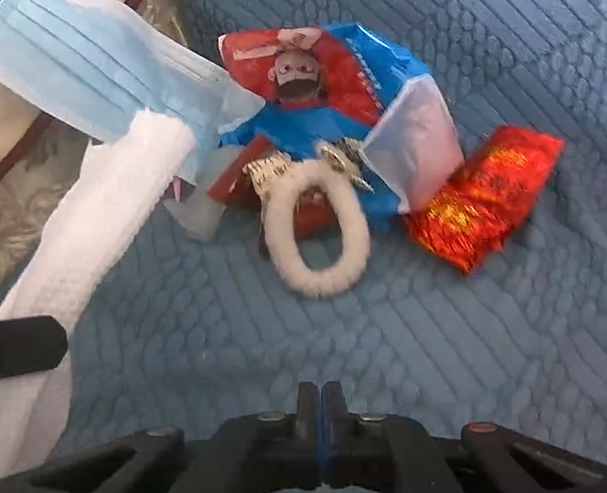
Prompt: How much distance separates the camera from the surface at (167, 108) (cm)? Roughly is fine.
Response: 31cm

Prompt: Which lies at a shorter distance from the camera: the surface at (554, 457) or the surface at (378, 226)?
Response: the surface at (554, 457)

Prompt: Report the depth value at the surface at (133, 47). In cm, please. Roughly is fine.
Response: 29cm

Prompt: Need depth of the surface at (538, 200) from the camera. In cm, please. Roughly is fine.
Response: 26cm

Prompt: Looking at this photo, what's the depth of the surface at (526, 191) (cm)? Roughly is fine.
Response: 24cm

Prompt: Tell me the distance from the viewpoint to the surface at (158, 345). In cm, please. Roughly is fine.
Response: 25cm

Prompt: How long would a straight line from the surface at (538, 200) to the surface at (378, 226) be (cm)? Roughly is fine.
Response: 10cm

